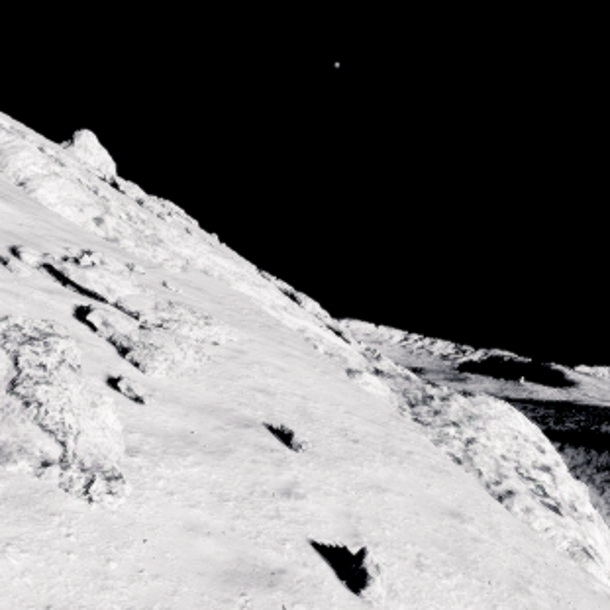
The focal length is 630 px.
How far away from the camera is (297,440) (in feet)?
34.4

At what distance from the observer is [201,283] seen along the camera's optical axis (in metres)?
19.9

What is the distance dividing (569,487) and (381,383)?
6.63m

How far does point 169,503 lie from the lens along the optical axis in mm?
7065

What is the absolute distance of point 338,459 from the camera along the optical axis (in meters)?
11.1

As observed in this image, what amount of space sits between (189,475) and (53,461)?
6.02ft

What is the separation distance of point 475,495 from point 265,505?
7.44 metres

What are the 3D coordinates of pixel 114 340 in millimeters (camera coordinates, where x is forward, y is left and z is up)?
(11051, 3179, -681)

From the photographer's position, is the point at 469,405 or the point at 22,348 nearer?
the point at 22,348

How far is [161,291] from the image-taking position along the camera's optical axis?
1630 cm

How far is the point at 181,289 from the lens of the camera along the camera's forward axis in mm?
17044

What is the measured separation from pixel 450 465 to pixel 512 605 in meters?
6.46

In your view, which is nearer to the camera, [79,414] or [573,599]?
[79,414]

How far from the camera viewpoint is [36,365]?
7.39 metres

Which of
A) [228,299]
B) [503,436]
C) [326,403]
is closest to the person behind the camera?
[326,403]

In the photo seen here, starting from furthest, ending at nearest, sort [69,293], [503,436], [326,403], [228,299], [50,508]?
[228,299] → [503,436] → [326,403] → [69,293] → [50,508]

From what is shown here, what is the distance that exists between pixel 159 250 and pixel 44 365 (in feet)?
43.6

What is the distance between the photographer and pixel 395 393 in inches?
754

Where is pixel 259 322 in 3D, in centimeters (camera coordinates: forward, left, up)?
(1929, 128, -65)

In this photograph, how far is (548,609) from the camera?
9.40m

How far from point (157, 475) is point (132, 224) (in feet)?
52.2

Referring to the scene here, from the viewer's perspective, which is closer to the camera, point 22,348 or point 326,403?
point 22,348

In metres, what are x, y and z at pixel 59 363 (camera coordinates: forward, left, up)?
(7.72, 2.86, -0.75)
